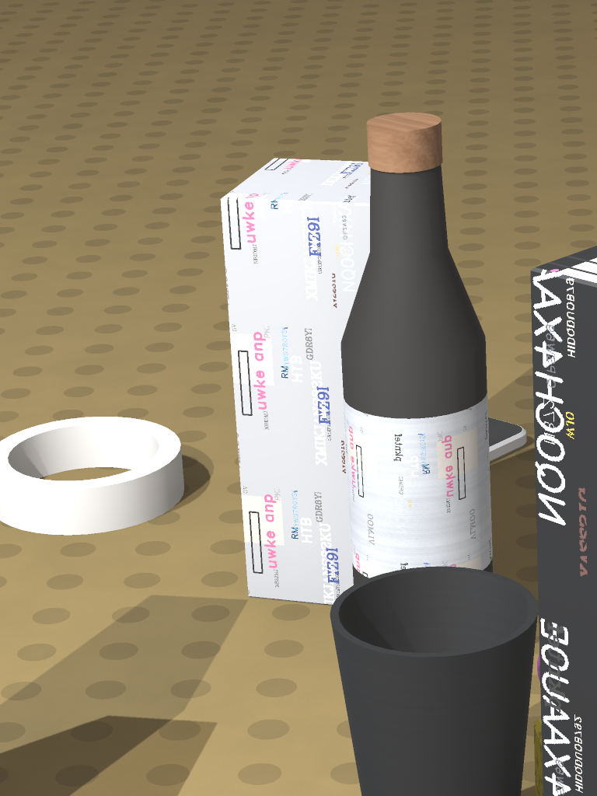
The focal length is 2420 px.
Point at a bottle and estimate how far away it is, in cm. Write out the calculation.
Position in the image: (413, 373)
Endpoints: (341, 350), (485, 343)
Apparent size = √((485 − 341)² + (350 − 343)²) = 144 px
Physical size ≈ 5.9 cm
Distance from the camera = focal length × physical size / apparent size = 2420 × 5.9 / 144 = 99.2 cm
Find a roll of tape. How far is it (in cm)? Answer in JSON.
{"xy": [94, 496], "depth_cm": 117.3}
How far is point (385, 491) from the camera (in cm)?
99.7
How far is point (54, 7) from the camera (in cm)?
242.3
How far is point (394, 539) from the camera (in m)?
1.00
